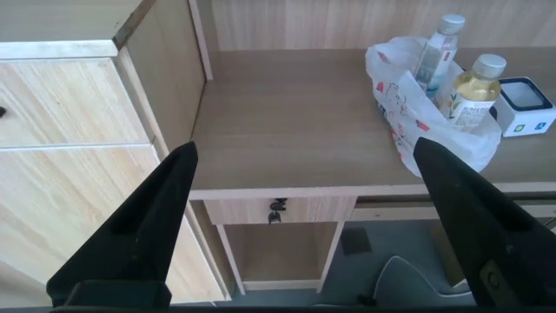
The bag seen at (417, 113) lies at roughly 45.0 cm from the camera.
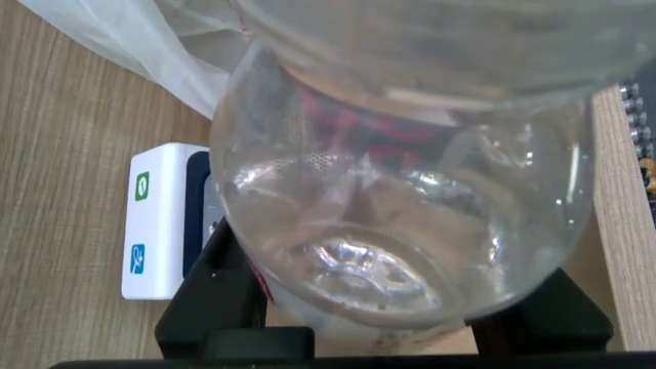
The scanner seen at (170, 220) lies at roughly 19.7 cm from the camera.
